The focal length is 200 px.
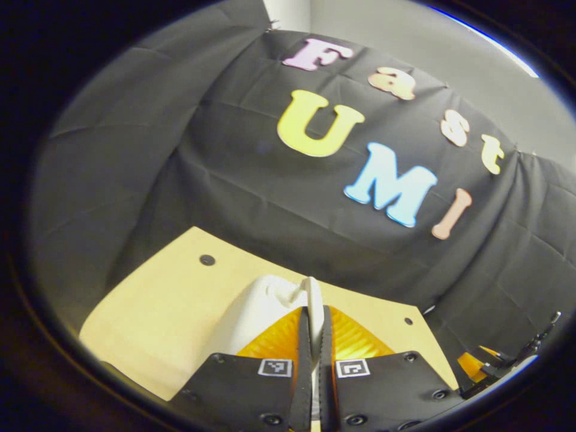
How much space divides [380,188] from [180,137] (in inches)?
44.97

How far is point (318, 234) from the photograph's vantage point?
0.933 metres

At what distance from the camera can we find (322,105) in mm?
778

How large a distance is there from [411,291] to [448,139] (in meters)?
1.034

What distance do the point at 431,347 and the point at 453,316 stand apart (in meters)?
0.404

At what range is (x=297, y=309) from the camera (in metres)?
0.122

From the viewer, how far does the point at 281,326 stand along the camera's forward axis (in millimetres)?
102

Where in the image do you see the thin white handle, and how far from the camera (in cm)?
(314, 291), 13.0 cm

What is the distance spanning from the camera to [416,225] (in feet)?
2.822

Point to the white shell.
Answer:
[256,306]

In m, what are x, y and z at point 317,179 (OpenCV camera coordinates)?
(0.135, -0.193, 0.872)

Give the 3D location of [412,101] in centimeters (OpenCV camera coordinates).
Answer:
(63.8, -72.5, 69.9)

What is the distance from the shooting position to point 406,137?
76.0cm

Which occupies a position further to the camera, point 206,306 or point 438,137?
point 438,137

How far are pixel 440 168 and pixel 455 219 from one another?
337 millimetres

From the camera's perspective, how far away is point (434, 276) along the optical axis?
78.8 cm

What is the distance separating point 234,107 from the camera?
2.705 feet

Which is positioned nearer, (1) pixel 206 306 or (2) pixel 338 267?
(1) pixel 206 306

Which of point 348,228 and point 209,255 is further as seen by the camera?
point 348,228
